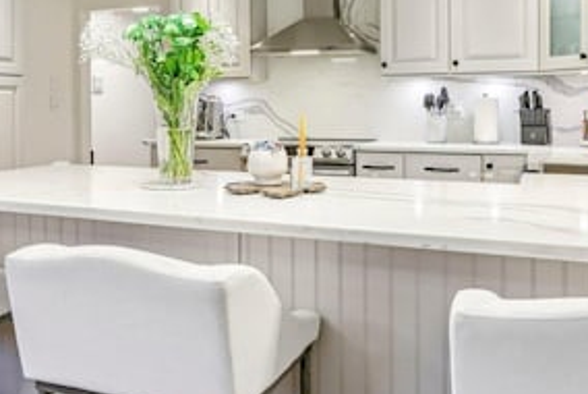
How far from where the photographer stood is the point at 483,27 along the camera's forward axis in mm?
3928

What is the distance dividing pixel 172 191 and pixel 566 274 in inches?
44.3

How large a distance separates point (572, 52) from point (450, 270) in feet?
8.73

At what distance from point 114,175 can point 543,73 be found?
2.69m

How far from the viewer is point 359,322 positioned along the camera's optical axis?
1666 mm

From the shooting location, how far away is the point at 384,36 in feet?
13.8

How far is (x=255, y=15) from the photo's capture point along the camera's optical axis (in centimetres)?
463

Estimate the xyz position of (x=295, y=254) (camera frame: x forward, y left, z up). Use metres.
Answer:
(1.72, 0.00, -0.14)

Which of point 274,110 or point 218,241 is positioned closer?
point 218,241

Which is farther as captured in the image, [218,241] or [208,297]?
[218,241]

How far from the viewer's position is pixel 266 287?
134 cm

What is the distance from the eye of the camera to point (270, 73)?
4942 millimetres

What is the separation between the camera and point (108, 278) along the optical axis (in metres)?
1.28

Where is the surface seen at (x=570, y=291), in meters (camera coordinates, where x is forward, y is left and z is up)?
(1.45, -0.59, -0.19)

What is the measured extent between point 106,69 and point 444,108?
270cm

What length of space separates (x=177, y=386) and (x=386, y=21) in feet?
11.0

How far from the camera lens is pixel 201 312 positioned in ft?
4.00

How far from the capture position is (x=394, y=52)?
13.8ft

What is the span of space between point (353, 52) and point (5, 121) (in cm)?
237

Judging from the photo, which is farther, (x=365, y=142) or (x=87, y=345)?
(x=365, y=142)

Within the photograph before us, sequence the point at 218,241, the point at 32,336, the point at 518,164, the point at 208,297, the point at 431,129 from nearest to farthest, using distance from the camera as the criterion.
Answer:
the point at 208,297 < the point at 32,336 < the point at 218,241 < the point at 518,164 < the point at 431,129

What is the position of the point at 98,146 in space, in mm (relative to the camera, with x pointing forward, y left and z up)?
(5289, 1597, 427)

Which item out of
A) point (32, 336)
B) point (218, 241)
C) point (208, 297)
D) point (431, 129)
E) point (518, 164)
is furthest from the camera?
point (431, 129)
